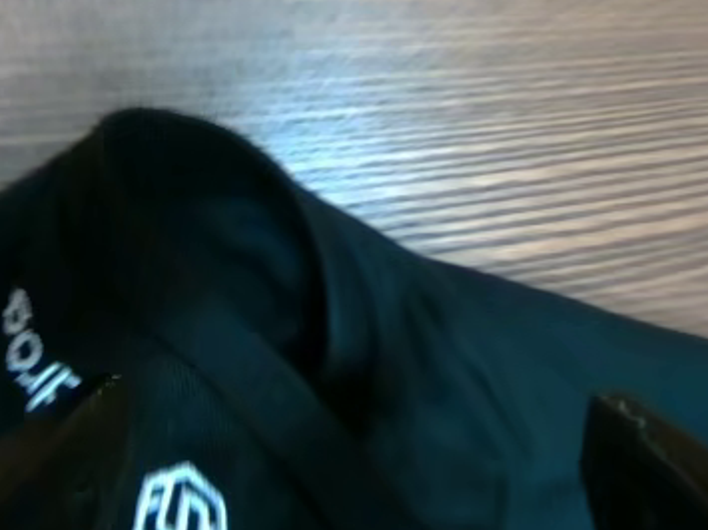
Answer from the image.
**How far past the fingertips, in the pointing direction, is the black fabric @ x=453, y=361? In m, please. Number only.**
0.069

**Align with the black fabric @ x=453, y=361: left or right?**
right

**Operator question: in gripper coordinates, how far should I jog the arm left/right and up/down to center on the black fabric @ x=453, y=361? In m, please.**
right by 0.026, down by 0.051

